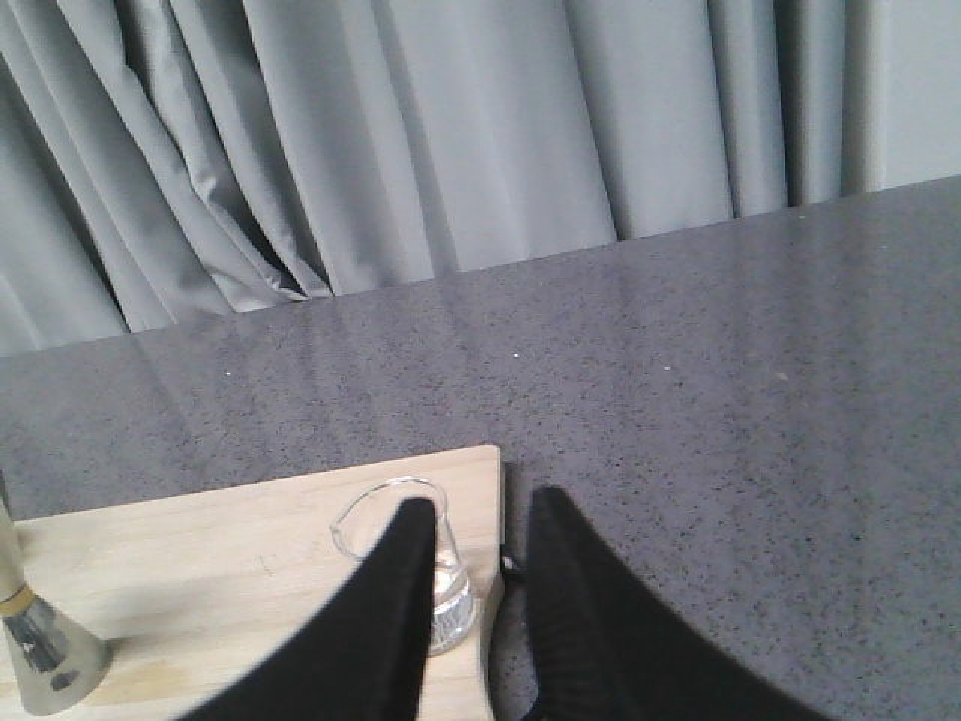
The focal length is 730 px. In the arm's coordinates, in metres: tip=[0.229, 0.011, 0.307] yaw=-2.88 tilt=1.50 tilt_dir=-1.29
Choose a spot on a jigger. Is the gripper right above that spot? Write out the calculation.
Jigger: at (62, 661)
Spot straight below the gripper: below the image
Error right in the image ≈ -0.232 m
Error up in the image ≈ 0.153 m
Image right, in the arm's axes = (cos(yaw), sin(yaw)) = (cos(-2.88), sin(-2.88)) = (-0.966, -0.259)
Image up, in the arm's axes = (-sin(yaw), cos(yaw)) = (0.259, -0.966)
Move = error right × image right + error up × image up = -0.232 × (-0.966, -0.259) + 0.153 × (0.259, -0.966) = (0.264, -0.088) m
New position = tip + move = (0.229, 0.011) + (0.264, -0.088) = (0.493, -0.077) m
Length of the move = √(0.264² + (-0.088)²) = 0.278 m
Lined up (within 0.02 m)? 0.278 ≥ 0.02, so no
